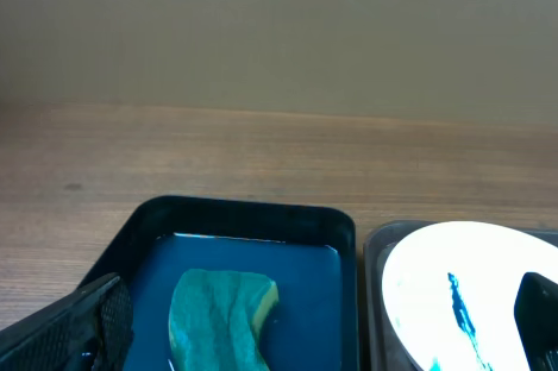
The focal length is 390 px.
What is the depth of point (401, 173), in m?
0.484
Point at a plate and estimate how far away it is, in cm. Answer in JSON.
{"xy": [457, 265], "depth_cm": 33.9}
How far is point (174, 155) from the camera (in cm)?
49.2
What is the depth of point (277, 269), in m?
0.329
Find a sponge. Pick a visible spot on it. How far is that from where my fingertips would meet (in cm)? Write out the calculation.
Where the fingertips would meet: at (320, 294), depth ≈ 9.5 cm
Sponge: at (224, 301), depth ≈ 25.9 cm
Ahead = object depth − fingertip depth = 25.9 − 9.5 = 16.4 cm
Right of the fingertips ≈ -6.7 cm
Down from the fingertips ≈ 6.3 cm
Total distance = √(ahead² + right² + down²) = √(16.4² + (-6.7)² + 6.3²) = 18.8 cm
